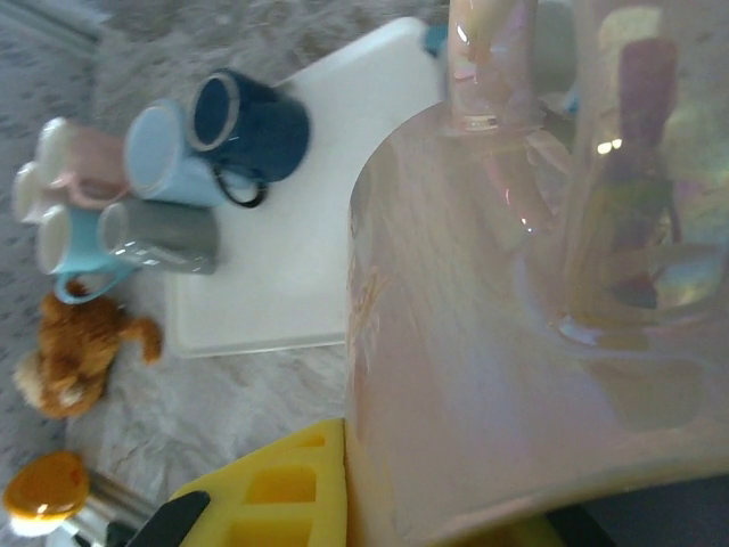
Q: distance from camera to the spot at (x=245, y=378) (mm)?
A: 473mm
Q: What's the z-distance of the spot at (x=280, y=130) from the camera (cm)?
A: 41cm
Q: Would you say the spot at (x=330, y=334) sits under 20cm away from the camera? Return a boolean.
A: false
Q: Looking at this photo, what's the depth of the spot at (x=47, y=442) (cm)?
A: 72cm
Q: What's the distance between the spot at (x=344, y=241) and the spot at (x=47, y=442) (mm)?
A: 663mm
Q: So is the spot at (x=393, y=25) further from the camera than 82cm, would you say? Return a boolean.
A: false
